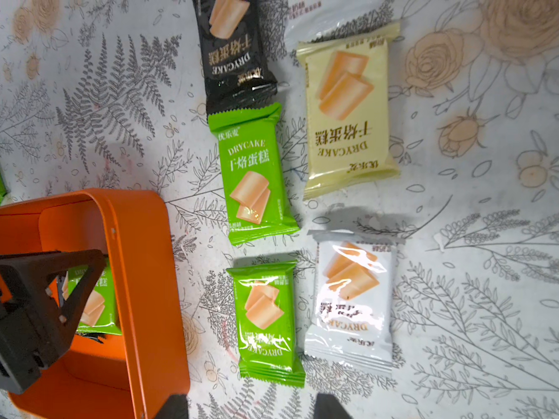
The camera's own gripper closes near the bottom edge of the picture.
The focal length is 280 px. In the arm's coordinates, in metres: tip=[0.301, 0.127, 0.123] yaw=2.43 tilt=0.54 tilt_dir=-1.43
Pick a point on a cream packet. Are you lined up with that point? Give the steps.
Cream packet: at (347, 113)
Where the gripper would land: (313, 317)
Gap right in the image ≈ 0.016 m
Gap up in the image ≈ 0.113 m
Image right, in the arm's axes = (cos(yaw), sin(yaw)) = (cos(2.43), sin(2.43)) = (-0.757, 0.653)
Image up, in the arm's axes = (-sin(yaw), cos(yaw)) = (-0.653, -0.757)
Move = gap right × image right + gap up × image up = 0.016 × (-0.757, 0.653) + 0.113 × (-0.653, -0.757) = (-0.086, -0.075) m
Goal = tip + move = (0.301, 0.127) + (-0.086, -0.075) = (0.215, 0.052) m
Distance to move = √((-0.086)² + (-0.075)²) = 0.114 m
Lined up (within 0.02 m)? 0.114 ≥ 0.02, so no
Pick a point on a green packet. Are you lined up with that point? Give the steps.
Green packet: at (265, 319)
Where the gripper would land: (313, 317)
Gap right in the image ≈ -0.032 m
Gap up in the image ≈ -0.006 m
Image right, in the arm's axes = (cos(yaw), sin(yaw)) = (cos(2.43), sin(2.43)) = (-0.757, 0.653)
Image up, in the arm's axes = (-sin(yaw), cos(yaw)) = (-0.653, -0.757)
Move = gap right × image right + gap up × image up = -0.032 × (-0.757, 0.653) + (-0.006) × (-0.653, -0.757) = (0.028, -0.016) m
Goal = tip + move = (0.301, 0.127) + (0.028, -0.016) = (0.329, 0.111) m
Distance to move = √(0.028² + (-0.016)²) = 0.032 m
Lined up (within 0.02 m)? 0.032 ≥ 0.02, so no
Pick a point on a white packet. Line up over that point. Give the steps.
White packet: at (353, 298)
Where the gripper would land: (313, 317)
Gap right in the image ≈ 0.024 m
Gap up in the image ≈ 0.015 m
Image right, in the arm's axes = (cos(yaw), sin(yaw)) = (cos(2.43), sin(2.43)) = (-0.757, 0.653)
Image up, in the arm's axes = (-sin(yaw), cos(yaw)) = (-0.653, -0.757)
Move = gap right × image right + gap up × image up = 0.024 × (-0.757, 0.653) + 0.015 × (-0.653, -0.757) = (-0.028, 0.004) m
Goal = tip + move = (0.301, 0.127) + (-0.028, 0.004) = (0.273, 0.131) m
Distance to move = √((-0.028)² + 0.004²) = 0.028 m
Lined up before moving (within 0.02 m)? 0.028 ≥ 0.02, so no
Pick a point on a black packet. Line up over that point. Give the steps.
Black packet: at (234, 46)
Where the gripper would land: (313, 317)
Gap right in the image ≈ -0.051 m
Gap up in the image ≈ 0.158 m
Image right, in the arm's axes = (cos(yaw), sin(yaw)) = (cos(2.43), sin(2.43)) = (-0.757, 0.653)
Image up, in the arm's axes = (-sin(yaw), cos(yaw)) = (-0.653, -0.757)
Move = gap right × image right + gap up × image up = -0.051 × (-0.757, 0.653) + 0.158 × (-0.653, -0.757) = (-0.065, -0.153) m
Goal = tip + move = (0.301, 0.127) + (-0.065, -0.153) = (0.236, -0.026) m
Distance to move = √((-0.065)² + (-0.153)²) = 0.166 m
Lined up before moving (within 0.02 m)? 0.166 ≥ 0.02, so no
